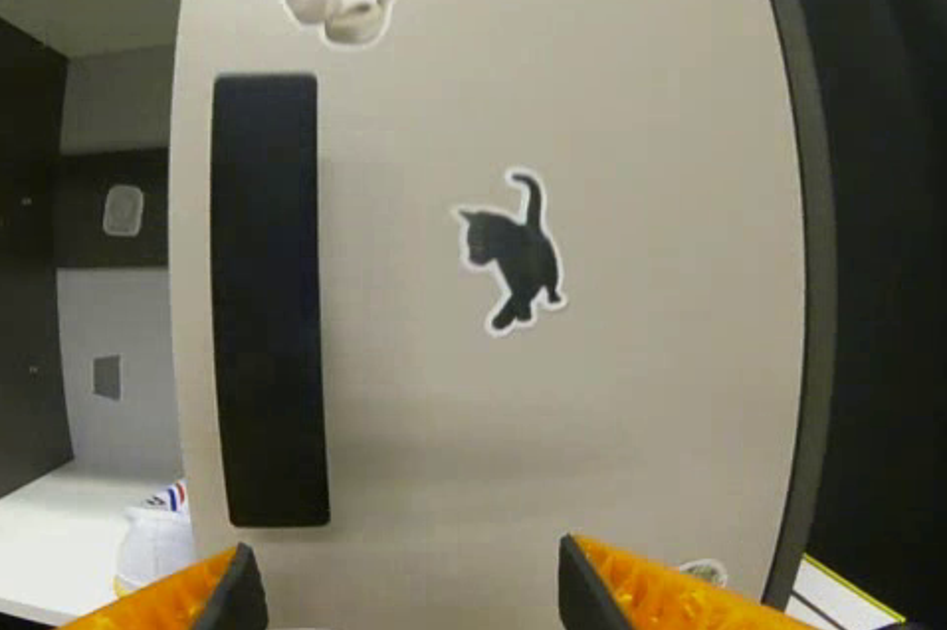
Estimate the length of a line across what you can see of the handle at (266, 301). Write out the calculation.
Real size ~ 2.8 cm
Endpoints: (212, 303), (319, 300)
Size in pixels = sqrt((319 - 212)**2 + (303 - 300)**2) = 107 px
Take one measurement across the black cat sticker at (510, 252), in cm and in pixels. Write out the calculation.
Real size ~ 3.3 cm
Endpoints: (462, 264), (555, 242)
Size in pixels = sqrt((555 - 462)**2 + (264 - 242)**2) = 96 px
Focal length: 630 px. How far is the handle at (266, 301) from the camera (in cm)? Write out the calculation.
Distance from the camera = focal length * real size / size in pixels = 630 * 2.8 / 107 = 16.5 cm
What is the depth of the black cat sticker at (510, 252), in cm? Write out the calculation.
Distance from the camera = focal length * real size / size in pixels = 630 * 3.3 / 96 = 21.7 cm
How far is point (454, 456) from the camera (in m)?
0.203
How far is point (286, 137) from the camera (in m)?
0.160
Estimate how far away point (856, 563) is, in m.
0.672
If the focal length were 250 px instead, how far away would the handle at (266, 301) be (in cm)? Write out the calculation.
Distance from the camera = focal length * real size / size in pixels = 250 * 2.8 / 107 = 6.5 cm
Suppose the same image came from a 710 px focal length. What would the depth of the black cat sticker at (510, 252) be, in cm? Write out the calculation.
Distance from the camera = focal length * real size / size in pixels = 710 * 3.3 / 96 = 24.4 cm
